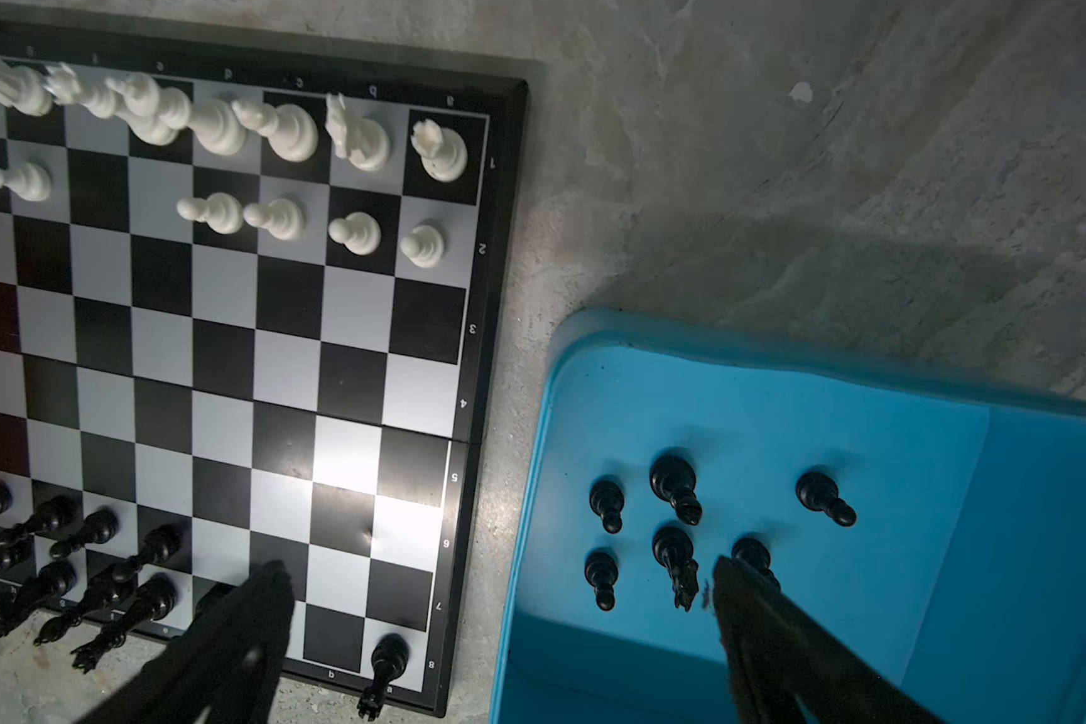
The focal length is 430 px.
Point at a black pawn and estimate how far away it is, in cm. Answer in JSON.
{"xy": [816, 484], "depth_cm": 18.1}
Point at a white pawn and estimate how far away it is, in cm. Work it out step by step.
Position in the image: (355, 230)
Endpoints: (336, 218), (378, 245)
Apparent size = √((378 - 336)² + (245 - 218)²) = 50 px
Real size ≈ 2.1 cm
Depth = focal length · real size / apparent size = 430 · 2.1 / 50 = 18.1 cm
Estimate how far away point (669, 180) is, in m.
0.18
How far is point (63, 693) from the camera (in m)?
0.27
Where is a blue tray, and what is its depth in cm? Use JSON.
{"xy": [950, 589], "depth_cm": 18.1}
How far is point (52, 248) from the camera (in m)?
0.20
